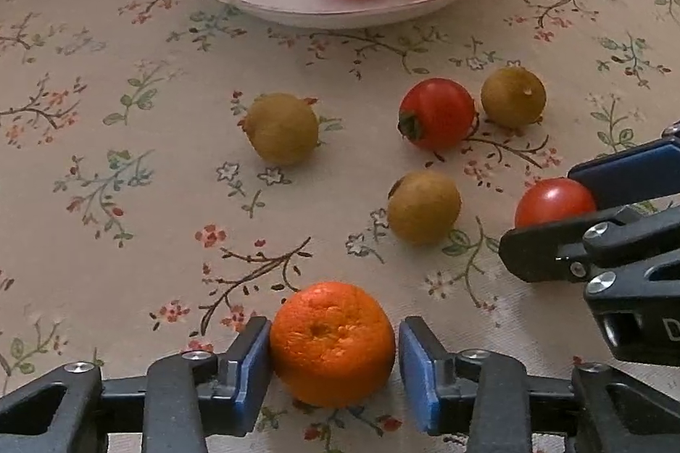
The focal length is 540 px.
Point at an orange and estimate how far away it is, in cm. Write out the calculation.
Location: (331, 339)
Opposite edges: (295, 293), (367, 396)
Size in the image = √((367 − 295)² + (396 − 293)²) = 126 px
Physical size ≈ 3.3 cm
Depth = focal length × physical size / size in the image = 540 × 3.3 / 126 = 14.1 cm
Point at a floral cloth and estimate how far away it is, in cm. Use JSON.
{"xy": [53, 189], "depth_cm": 21.3}
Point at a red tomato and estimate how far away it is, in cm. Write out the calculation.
Location: (436, 114)
Opposite edges: (411, 88), (462, 140)
Size in the image = √((462 − 411)² + (140 − 88)²) = 73 px
Physical size ≈ 2.8 cm
Depth = focal length × physical size / size in the image = 540 × 2.8 / 73 = 20.7 cm
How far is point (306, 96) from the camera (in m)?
0.236
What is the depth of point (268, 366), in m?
0.133
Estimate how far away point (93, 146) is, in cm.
22.7
